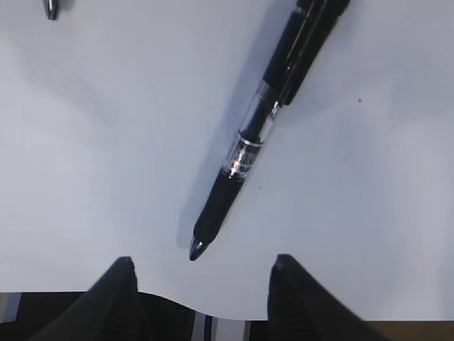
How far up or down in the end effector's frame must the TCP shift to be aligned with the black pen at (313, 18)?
2.6 inches up
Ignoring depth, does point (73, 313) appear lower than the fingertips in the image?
yes
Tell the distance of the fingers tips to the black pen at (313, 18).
3.5 inches
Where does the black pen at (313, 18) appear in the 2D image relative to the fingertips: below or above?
above
